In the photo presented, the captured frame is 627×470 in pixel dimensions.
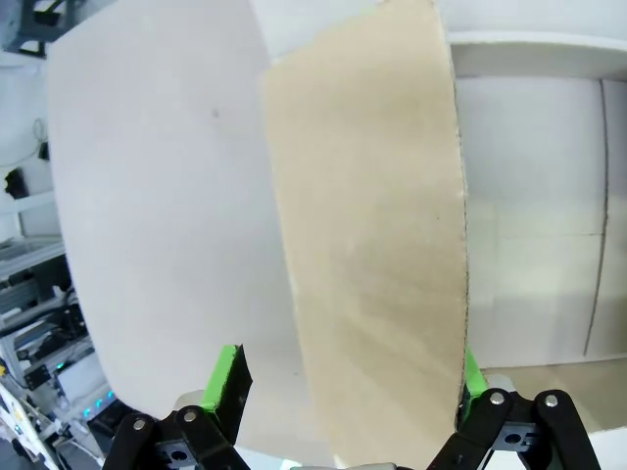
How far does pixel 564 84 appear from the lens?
0.744ft

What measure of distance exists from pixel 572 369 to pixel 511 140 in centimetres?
23.6

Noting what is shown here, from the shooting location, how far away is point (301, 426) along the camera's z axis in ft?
1.149

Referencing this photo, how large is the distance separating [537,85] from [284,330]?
315 millimetres

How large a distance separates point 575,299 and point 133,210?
44.1cm

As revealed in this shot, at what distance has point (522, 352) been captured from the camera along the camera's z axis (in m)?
0.287

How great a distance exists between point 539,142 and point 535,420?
248mm

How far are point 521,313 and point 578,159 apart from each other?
15.0cm

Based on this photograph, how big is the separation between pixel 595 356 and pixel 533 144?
240mm

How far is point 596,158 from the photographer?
0.237m

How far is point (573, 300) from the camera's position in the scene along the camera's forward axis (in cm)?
26.9

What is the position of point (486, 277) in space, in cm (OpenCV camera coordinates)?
(15.5, 3.0, 27.8)

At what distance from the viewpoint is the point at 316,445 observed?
354mm

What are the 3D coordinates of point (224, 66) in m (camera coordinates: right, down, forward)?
(-0.069, -0.151, 0.274)

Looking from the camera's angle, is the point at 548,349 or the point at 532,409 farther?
the point at 548,349

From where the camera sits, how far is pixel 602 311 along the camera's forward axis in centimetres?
26.6

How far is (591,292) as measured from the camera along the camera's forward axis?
0.866 ft

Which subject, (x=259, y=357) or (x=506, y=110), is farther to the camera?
(x=259, y=357)

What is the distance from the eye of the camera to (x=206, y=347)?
34.4 centimetres

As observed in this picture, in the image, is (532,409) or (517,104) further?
(517,104)

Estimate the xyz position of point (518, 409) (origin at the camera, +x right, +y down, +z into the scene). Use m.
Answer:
(0.067, 0.053, 0.089)
